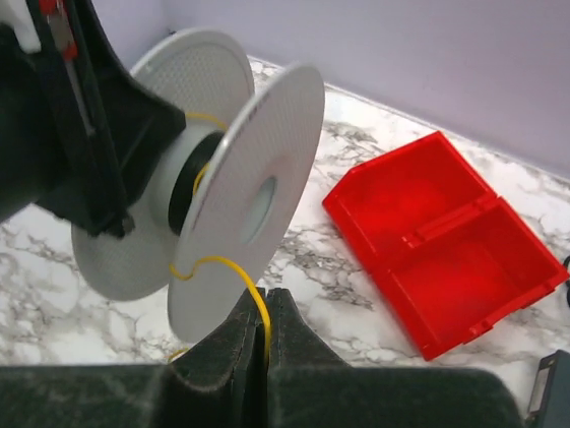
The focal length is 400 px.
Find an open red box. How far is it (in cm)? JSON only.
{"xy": [435, 244], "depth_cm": 48.4}
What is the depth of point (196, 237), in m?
0.200
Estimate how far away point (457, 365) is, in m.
0.469
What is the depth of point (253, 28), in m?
0.695
